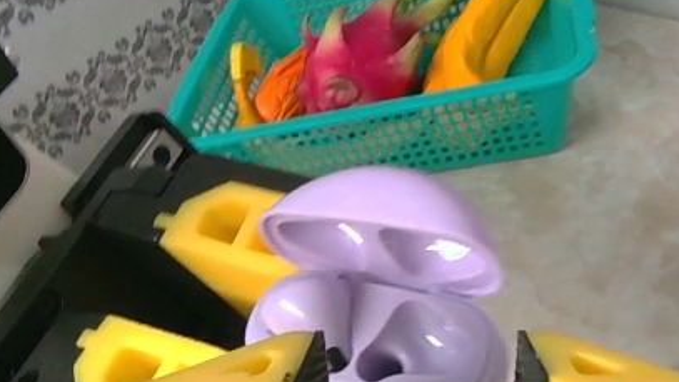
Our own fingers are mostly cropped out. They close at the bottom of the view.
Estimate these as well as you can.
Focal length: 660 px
range to the case at pixel <419, 342> from gripper tips	0.024 metres.
